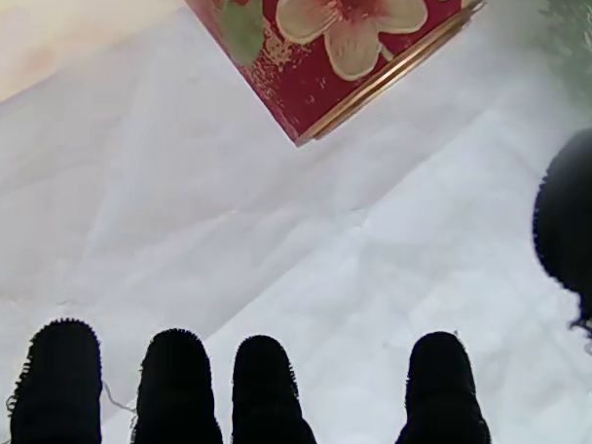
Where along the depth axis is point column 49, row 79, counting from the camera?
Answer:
40.2 centimeters
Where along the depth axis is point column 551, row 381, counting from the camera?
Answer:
51.8 centimeters
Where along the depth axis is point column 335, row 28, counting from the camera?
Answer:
19.8 centimeters
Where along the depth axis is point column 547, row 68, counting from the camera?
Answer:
70.9 centimeters
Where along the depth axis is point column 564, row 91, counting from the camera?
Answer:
70.5 centimeters
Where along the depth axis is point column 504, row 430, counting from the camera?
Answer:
47.1 centimeters
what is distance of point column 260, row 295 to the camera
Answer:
42.8 centimeters
